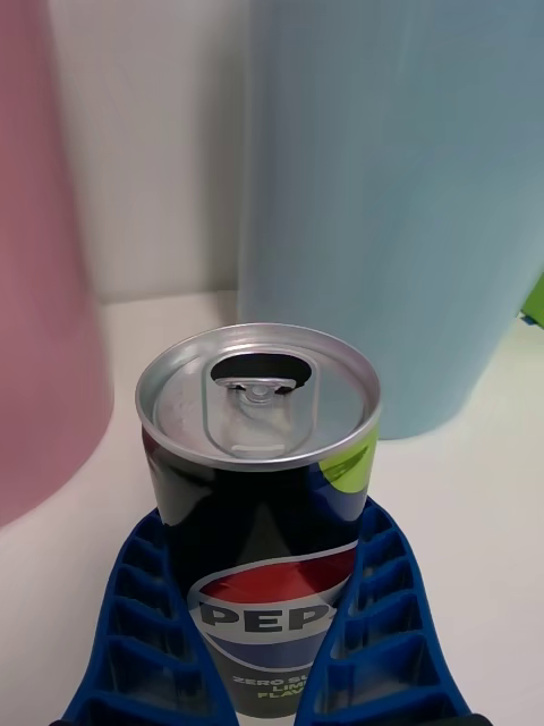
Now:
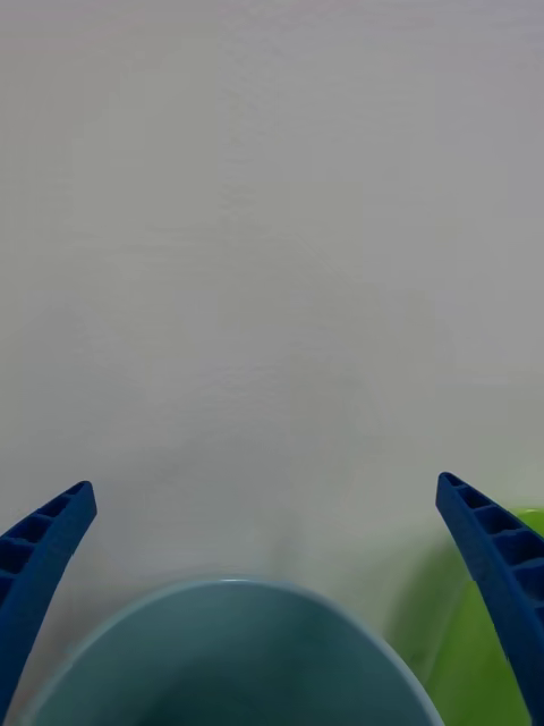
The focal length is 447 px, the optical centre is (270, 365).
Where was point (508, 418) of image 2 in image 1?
out of view
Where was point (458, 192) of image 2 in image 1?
out of view
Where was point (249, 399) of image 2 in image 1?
out of view
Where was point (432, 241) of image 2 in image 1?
out of view
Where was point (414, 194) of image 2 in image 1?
out of view
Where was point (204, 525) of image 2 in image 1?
out of view
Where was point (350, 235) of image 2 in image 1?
out of view
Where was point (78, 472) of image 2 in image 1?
out of view
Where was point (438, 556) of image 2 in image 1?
out of view
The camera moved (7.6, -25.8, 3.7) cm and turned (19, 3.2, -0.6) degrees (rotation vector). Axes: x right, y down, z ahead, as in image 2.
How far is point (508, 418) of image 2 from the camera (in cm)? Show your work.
Same point in image 1: out of view, so can't triangulate
Depth by eye ~ 27.7 cm
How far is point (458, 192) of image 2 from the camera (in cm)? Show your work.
Same point in image 1: out of view, so can't triangulate
Depth by eye ~ 20.8 cm
